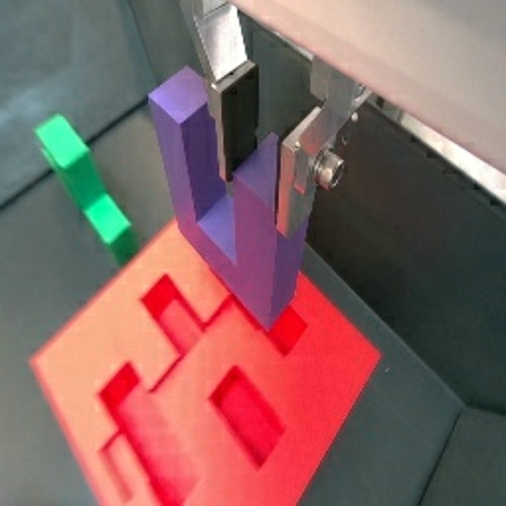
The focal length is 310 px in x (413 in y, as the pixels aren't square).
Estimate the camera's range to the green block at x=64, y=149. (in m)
0.327 meters.
